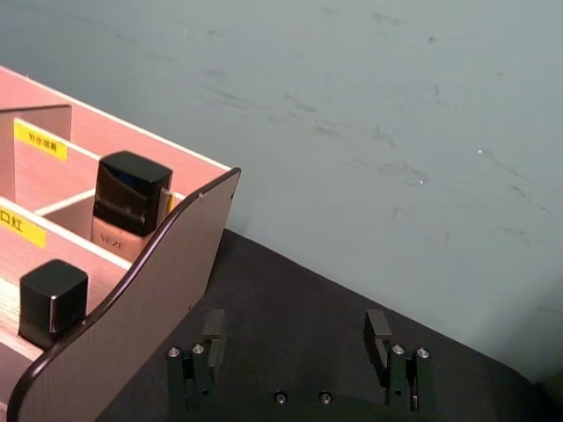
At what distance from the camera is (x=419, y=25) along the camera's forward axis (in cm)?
32.8

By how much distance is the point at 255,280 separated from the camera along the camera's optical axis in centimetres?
37.9

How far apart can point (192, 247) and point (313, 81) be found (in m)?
0.233

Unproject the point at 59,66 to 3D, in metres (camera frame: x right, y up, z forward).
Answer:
(-0.303, 0.200, 0.473)

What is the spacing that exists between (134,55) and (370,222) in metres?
0.359

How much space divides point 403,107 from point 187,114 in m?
0.257

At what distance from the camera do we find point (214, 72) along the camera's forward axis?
0.408 metres

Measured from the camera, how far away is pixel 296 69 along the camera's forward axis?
0.377 m

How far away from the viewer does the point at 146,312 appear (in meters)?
0.221

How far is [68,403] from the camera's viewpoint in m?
0.175

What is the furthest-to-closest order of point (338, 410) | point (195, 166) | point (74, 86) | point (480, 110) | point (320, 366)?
1. point (74, 86)
2. point (480, 110)
3. point (320, 366)
4. point (195, 166)
5. point (338, 410)

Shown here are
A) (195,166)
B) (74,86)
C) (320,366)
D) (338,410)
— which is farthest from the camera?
(74,86)

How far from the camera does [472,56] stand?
32.3cm

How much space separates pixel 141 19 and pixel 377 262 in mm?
411

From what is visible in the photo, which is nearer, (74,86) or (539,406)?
(539,406)

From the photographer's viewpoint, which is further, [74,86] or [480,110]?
[74,86]

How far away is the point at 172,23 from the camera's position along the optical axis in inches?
15.87

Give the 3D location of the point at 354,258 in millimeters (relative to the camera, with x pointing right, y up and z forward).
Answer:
(93, -60, 433)

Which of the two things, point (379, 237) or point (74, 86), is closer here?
point (379, 237)

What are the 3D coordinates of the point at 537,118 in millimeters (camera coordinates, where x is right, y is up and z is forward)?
(244, 88, 323)

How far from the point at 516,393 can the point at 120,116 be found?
57.8 cm

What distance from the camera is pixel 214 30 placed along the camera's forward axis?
39.1 centimetres

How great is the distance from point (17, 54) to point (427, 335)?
0.662 meters
